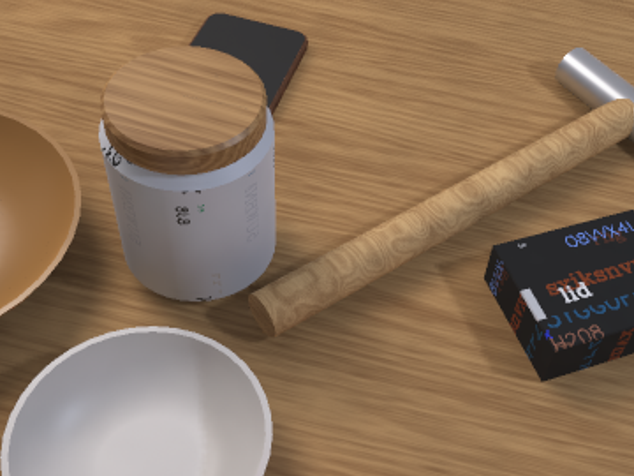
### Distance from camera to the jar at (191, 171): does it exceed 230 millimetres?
Yes

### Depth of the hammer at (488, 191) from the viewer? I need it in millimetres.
Approximately 505 millimetres

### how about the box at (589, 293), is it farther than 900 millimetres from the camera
No

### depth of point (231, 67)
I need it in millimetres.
Approximately 434 millimetres

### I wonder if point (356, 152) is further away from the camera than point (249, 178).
Yes

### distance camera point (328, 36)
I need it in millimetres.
Approximately 626 millimetres

